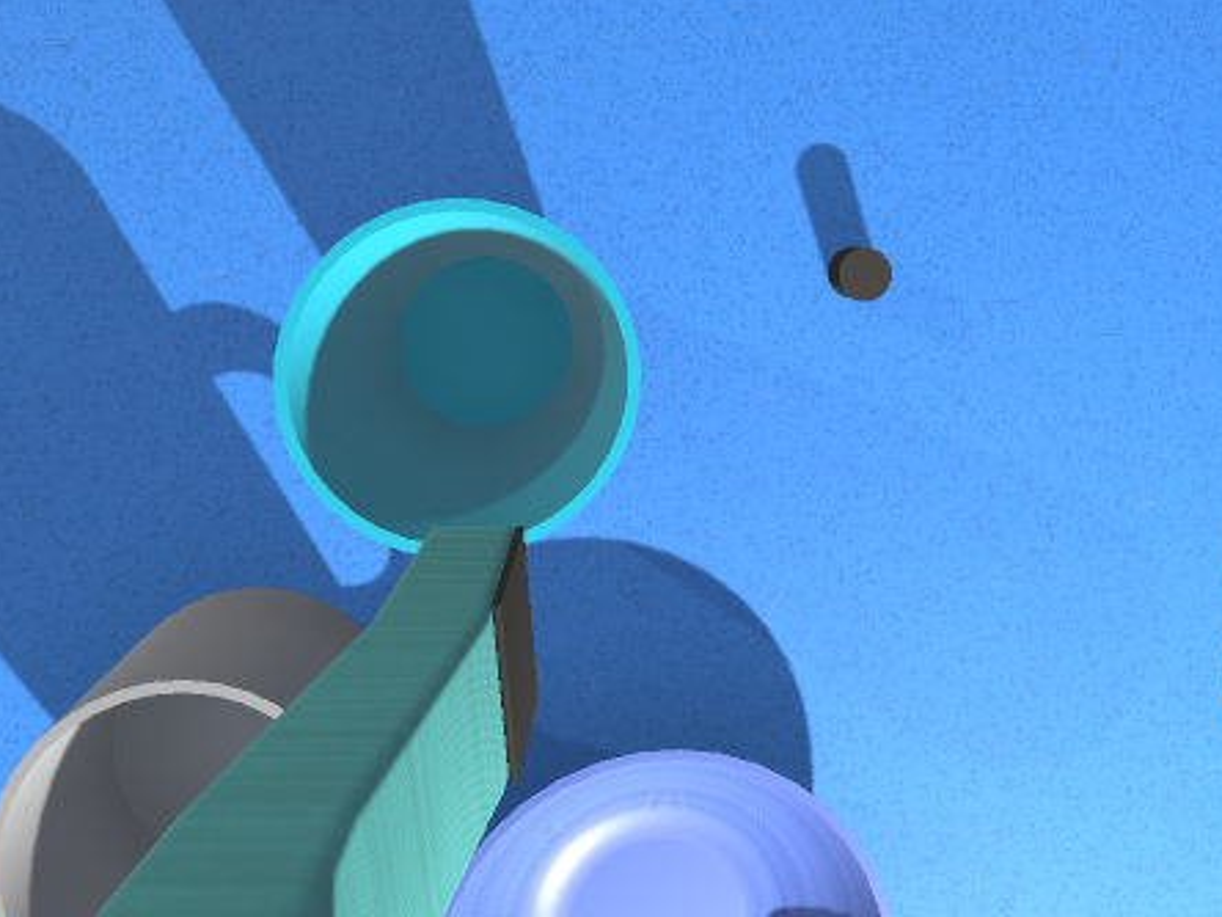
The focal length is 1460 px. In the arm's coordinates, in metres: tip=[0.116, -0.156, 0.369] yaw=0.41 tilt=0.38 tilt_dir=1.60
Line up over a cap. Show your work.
Cap: pixel (860, 273)
Going straight down, the gripper lands at: (676, 358)
Offset right in the picture: about 0.054 m
Offset up in the picture: about 0.027 m
Picture right, in the arm's axes = (cos(yaw), sin(yaw)) = (cos(0.41), sin(0.41)) = (0.917, 0.399)
Picture up, in the arm's axes = (-sin(yaw), cos(yaw)) = (-0.399, 0.917)
Move = offset right * picture right + offset up * picture up = 0.054 * (0.917, 0.399) + 0.027 * (-0.399, 0.917) = (0.039, 0.046) m
New position = tip + move = (0.116, -0.156) + (0.039, 0.046) = (0.155, -0.110) m
Length of the move = sqrt(0.039^2 + 0.046^2) = 0.060 m
Lined up already (within 0.02 m)? 0.060 >= 0.02, so no
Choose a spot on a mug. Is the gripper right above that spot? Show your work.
Mug: pixel (149, 744)
Going straight down, the gripper lands at: (676, 358)
Offset right in the picture: about -0.157 m
Offset up in the picture: about -0.111 m
Picture right, in the arm's axes = (cos(yaw), sin(yaw)) = (cos(0.41), sin(0.41)) = (0.917, 0.399)
Picture up, in the arm's axes = (-sin(yaw), cos(yaw)) = (-0.399, 0.917)
Move = offset right * picture right + offset up * picture up = -0.157 * (0.917, 0.399) + (-0.111) * (-0.399, 0.917) = (-0.100, -0.164) m
New position = tip + move = (0.116, -0.156) + (-0.100, -0.164) = (0.016, -0.320) m
Length of the move = sqrt((-0.100)^2 + (-0.164)^2) = 0.192 m
Lined up (within 0.02 m)? 0.192 >= 0.02, so no
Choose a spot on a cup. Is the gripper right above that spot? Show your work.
Cup: pixel (455, 373)
Going straight down, the gripper lands at: (676, 358)
Offset right in the picture: about -0.068 m
Offset up in the picture: about -0.002 m
Picture right, in the arm's axes = (cos(yaw), sin(yaw)) = (cos(0.41), sin(0.41)) = (0.917, 0.399)
Picture up, in the arm's axes = (-sin(yaw), cos(yaw)) = (-0.399, 0.917)
Move = offset right * picture right + offset up * picture up = -0.068 * (0.917, 0.399) + (-0.002) * (-0.399, 0.917) = (-0.062, -0.029) m
New position = tip + move = (0.116, -0.156) + (-0.062, -0.029) = (0.054, -0.185) m
Length of the move = sqrt((-0.062)^2 + (-0.029)^2) = 0.068 m
Lined up (within 0.02 m)? 0.068 >= 0.02, so no
